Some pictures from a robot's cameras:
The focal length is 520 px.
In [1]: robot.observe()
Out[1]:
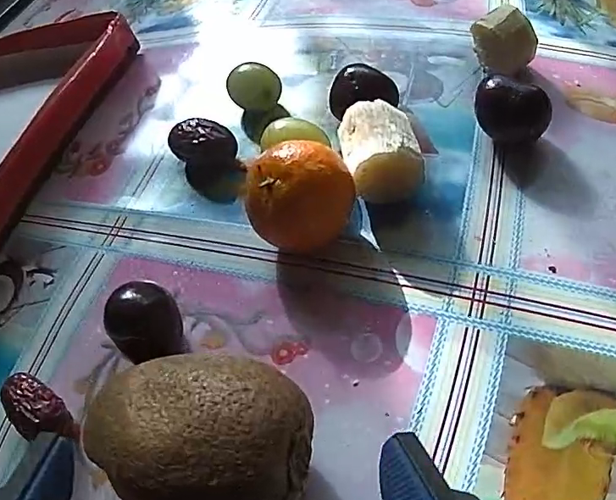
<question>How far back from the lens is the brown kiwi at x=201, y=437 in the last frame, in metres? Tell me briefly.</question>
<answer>Looks like 0.106 m.</answer>
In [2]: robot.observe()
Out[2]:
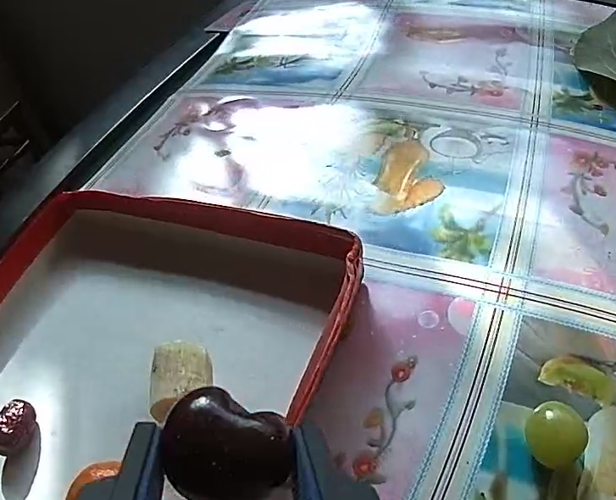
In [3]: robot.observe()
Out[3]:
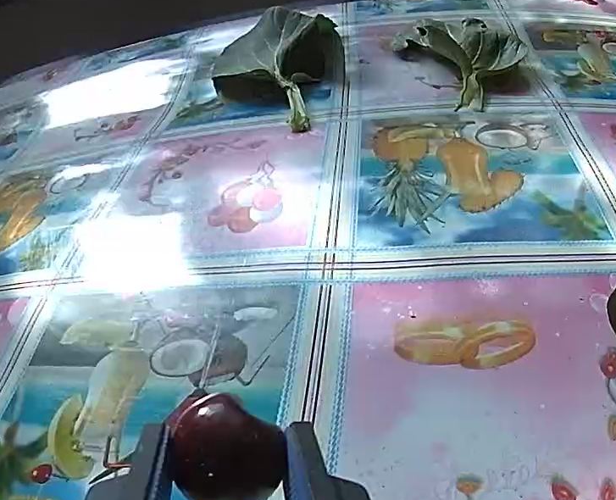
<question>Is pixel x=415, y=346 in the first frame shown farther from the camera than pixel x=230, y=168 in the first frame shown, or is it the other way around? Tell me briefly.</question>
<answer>Pixel x=230, y=168 in the first frame shown, I'd say.</answer>
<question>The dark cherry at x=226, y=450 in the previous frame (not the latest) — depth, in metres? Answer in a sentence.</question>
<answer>I'd estimate 0.105 m.</answer>
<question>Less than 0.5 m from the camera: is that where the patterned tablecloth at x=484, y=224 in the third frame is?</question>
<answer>yes</answer>
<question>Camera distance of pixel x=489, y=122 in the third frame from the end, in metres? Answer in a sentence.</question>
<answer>It's 0.186 m away.</answer>
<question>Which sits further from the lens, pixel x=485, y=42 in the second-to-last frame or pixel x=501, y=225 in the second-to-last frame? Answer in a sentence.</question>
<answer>My answer is pixel x=485, y=42 in the second-to-last frame.</answer>
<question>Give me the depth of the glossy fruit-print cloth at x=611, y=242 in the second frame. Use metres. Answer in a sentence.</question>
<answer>I'd say 0.243 m.</answer>
